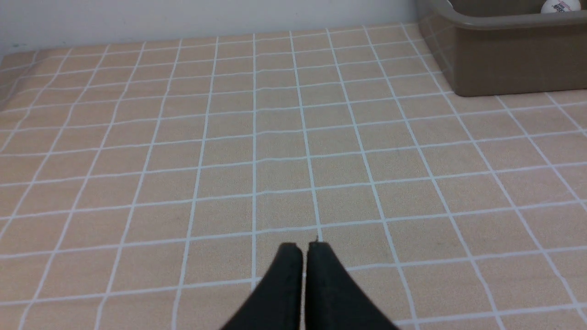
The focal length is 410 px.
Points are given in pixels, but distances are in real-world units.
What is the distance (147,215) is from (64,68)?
292mm

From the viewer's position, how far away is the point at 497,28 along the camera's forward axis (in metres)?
0.33

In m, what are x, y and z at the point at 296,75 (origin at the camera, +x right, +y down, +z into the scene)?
(0.002, -0.107, 0.468)

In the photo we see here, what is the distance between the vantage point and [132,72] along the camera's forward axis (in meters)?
0.49

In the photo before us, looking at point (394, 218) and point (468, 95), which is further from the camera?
point (468, 95)

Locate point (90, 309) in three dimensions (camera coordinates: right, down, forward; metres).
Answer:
(-0.132, 0.090, 0.268)

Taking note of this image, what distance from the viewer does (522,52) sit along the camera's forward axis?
362mm

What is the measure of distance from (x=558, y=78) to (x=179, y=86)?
384 millimetres

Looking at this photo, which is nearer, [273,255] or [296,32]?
[273,255]

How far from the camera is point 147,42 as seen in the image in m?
0.55

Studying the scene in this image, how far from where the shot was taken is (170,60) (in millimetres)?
508

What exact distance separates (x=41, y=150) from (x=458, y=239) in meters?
0.37

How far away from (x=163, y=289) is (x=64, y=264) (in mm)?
79

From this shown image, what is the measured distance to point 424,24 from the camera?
0.48m

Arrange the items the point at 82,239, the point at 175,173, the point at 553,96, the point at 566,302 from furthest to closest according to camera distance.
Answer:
the point at 553,96 → the point at 175,173 → the point at 82,239 → the point at 566,302

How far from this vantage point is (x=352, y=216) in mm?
315

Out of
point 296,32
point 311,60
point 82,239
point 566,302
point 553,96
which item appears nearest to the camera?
point 566,302

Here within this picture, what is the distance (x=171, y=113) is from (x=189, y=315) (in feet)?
0.75

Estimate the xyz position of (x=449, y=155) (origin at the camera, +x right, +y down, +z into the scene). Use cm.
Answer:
(13.3, -1.3, 35.8)

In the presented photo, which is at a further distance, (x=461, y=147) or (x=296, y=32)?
(x=296, y=32)

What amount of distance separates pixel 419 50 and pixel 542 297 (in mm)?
320

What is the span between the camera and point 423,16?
0.48m

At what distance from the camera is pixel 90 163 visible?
1.226 ft
